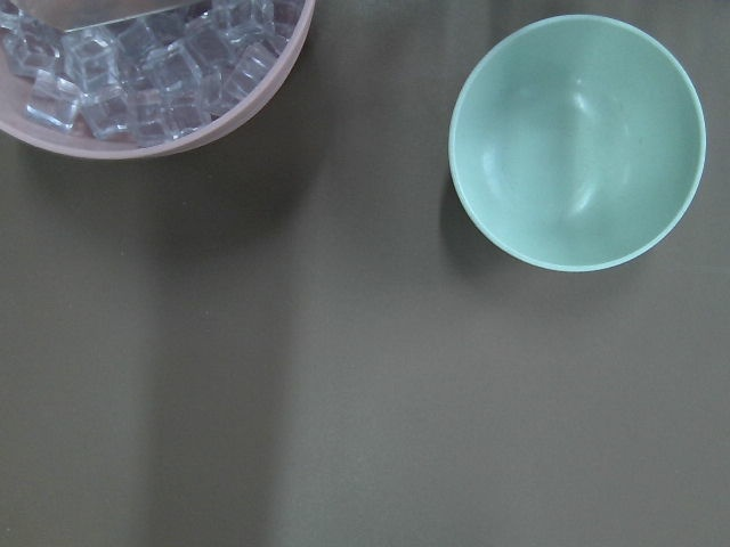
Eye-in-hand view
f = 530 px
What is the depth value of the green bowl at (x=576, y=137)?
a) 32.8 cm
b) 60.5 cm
a
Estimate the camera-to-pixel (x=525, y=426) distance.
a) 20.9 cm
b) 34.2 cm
b
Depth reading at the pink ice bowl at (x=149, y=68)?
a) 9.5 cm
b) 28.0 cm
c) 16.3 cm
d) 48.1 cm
b
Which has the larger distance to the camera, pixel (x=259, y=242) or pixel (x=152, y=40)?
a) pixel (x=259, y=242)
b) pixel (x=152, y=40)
a
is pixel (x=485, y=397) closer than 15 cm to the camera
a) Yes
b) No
b
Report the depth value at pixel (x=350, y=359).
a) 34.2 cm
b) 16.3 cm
a
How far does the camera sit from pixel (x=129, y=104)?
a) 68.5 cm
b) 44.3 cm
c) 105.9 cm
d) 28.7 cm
d
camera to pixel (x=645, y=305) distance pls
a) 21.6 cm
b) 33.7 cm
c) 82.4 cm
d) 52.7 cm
b
